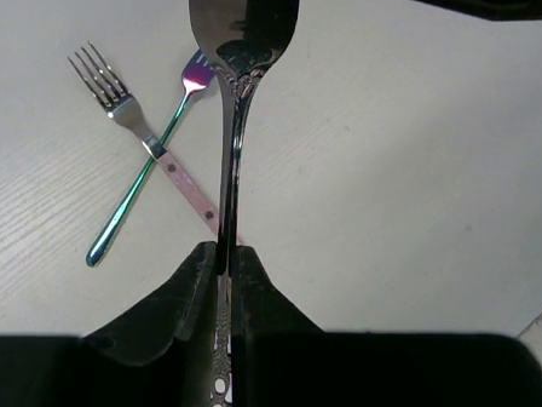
Question: Estimate the extra distance from the camera to the slim iridescent blue-green fork seen at (122, 212) compared with the ornate silver fork seen at (235, 85). I need it in millimetres.
Answer: about 232 mm

Question: How far does the camera sit from the surface at (52, 10)? I need it in millimetres.
Answer: about 362 mm

Question: camera to the surface at (249, 7) distance pls
I need it in millimetres.
Answer: about 111 mm

Question: How much farther than the surface at (257, 284) is the surface at (64, 238) from the camera? I need it in millimetres.
Answer: about 238 mm

Question: how far away is the surface at (373, 153) from the camera in this shot
I need it in millimetres.
Answer: about 393 mm

Question: Give an estimate of the distance between the surface at (373, 153) and the ornate silver fork seen at (235, 85). I need it in millimetres.
Answer: about 288 mm

Question: Give me the depth of the surface at (127, 5). I need it in millimetres.
Answer: about 372 mm

Question: Tell me the distance between the surface at (257, 284) and the slim iridescent blue-green fork seen at (122, 212). I need it in millimetres.
Answer: about 268 mm

